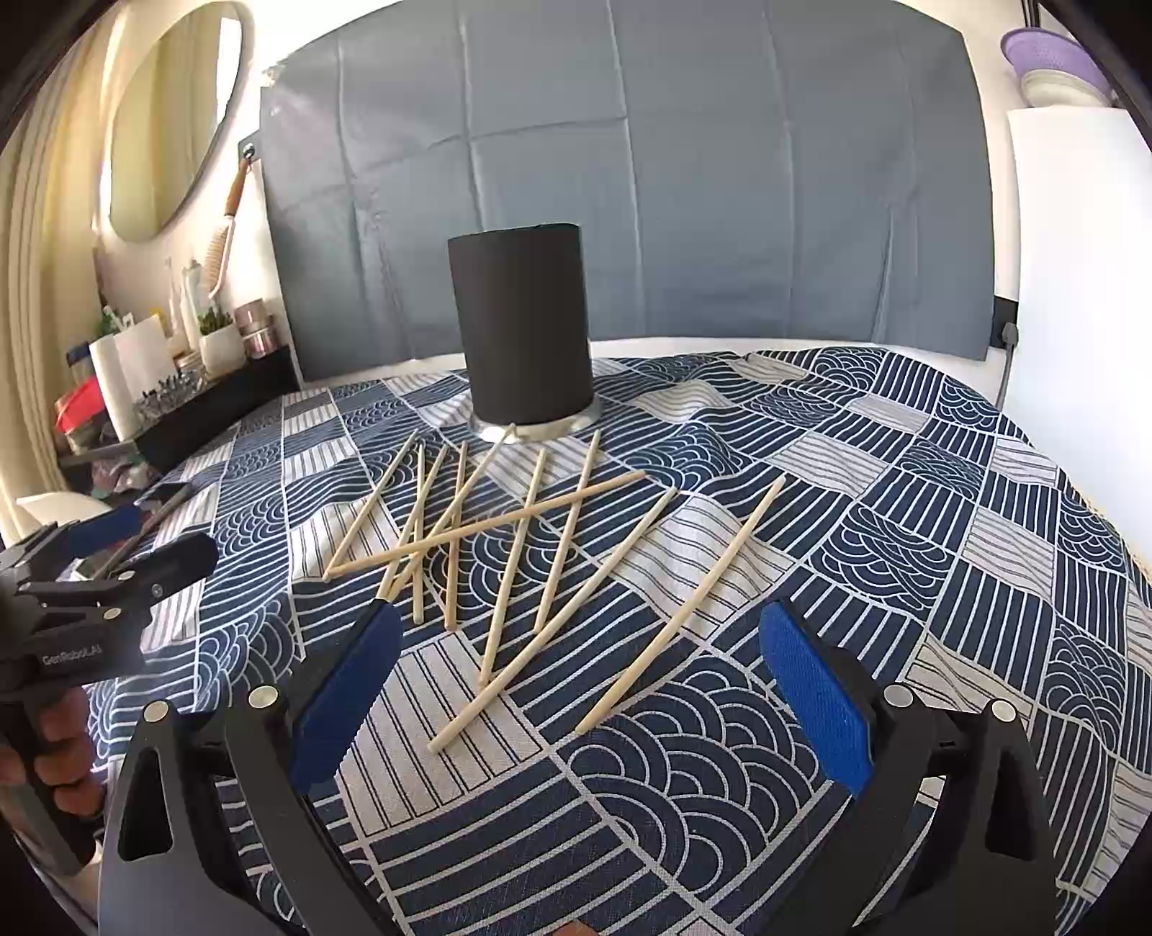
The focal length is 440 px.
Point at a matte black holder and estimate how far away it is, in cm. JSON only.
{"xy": [525, 325], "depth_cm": 30.9}
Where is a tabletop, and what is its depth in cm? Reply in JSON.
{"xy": [901, 505], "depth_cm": 22.5}
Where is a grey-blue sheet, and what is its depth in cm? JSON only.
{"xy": [721, 181], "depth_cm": 44.7}
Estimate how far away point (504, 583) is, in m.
0.203
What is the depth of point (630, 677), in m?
0.155
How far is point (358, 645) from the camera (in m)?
0.085
